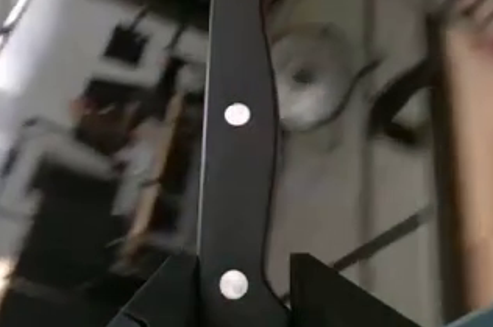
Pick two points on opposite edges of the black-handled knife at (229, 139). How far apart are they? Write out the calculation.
Physical size: about 1.6 cm
Opposite edges: (203, 139), (276, 139)
Size in the image = 276 - 203 = 73 px
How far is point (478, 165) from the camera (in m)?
0.425
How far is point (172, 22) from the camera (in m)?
4.633
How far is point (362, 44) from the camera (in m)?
3.037
